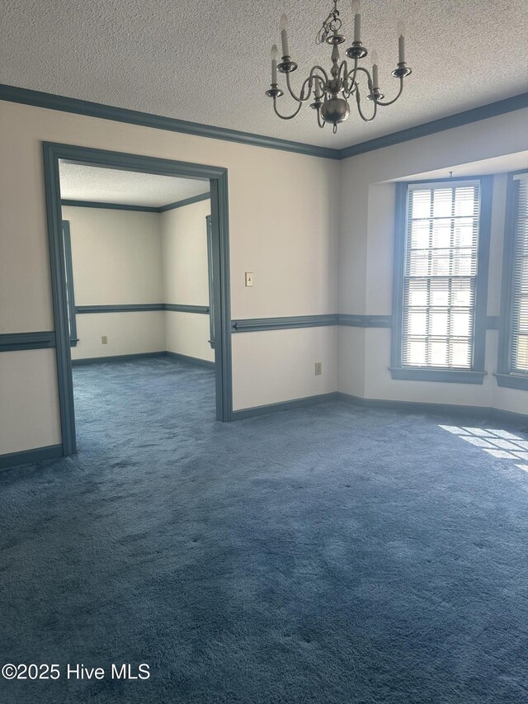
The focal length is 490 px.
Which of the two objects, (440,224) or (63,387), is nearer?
(63,387)

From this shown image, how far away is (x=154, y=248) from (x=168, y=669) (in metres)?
7.54

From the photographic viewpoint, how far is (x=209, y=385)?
616 cm

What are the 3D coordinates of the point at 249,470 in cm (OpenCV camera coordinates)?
(-10, 80, 335)

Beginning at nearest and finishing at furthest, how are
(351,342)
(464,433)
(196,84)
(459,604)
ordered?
(459,604), (196,84), (464,433), (351,342)

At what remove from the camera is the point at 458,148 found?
3998mm

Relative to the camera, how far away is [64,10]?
2354mm

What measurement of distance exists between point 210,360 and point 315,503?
15.3ft

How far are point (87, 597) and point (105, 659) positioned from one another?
37 cm

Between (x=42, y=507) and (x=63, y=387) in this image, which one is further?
(x=63, y=387)

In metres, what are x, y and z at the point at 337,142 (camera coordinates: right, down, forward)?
(0.69, -1.98, 4.67)

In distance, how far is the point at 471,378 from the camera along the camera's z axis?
14.8 feet

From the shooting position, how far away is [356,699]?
1.51 m

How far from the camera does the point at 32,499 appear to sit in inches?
115

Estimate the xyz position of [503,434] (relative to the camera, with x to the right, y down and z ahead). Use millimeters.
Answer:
(1945, 670, 4004)

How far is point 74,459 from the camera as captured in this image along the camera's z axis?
361 centimetres

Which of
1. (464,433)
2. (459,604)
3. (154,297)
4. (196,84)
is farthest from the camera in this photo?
(154,297)

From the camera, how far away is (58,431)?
11.9 feet

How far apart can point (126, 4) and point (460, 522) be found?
3041 millimetres

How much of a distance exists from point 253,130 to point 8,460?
327cm

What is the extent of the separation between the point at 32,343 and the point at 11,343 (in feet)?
0.45

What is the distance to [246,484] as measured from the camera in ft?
10.2

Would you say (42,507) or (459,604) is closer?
(459,604)
